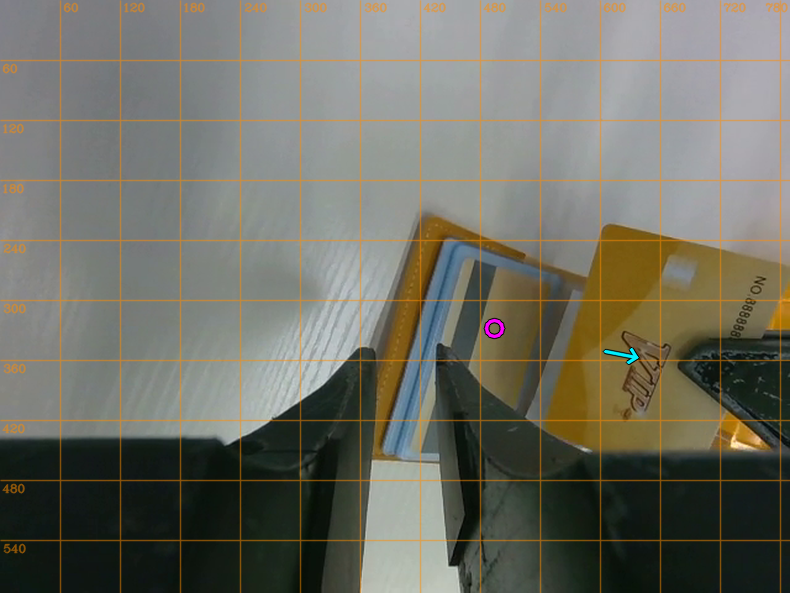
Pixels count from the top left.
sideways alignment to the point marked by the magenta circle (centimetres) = right by 4.0
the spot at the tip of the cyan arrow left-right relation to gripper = right
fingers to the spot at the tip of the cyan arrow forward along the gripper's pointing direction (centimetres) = 1.1
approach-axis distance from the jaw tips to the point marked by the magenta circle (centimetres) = 4.8
